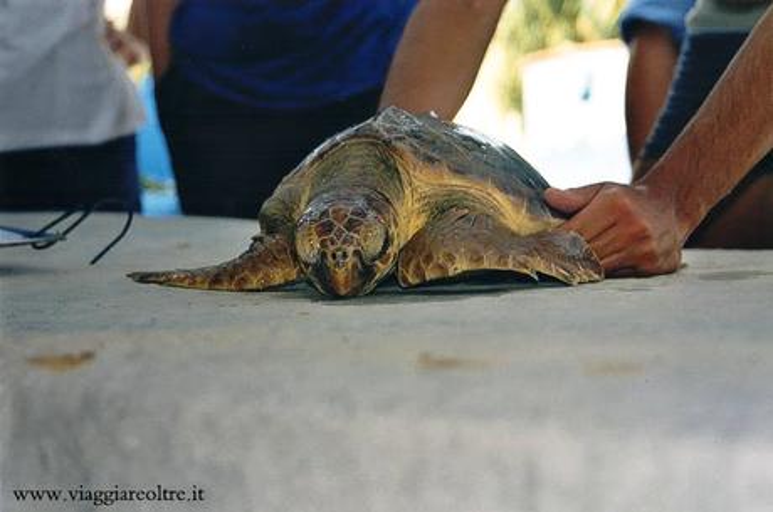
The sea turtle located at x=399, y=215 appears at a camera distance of 172 cm.
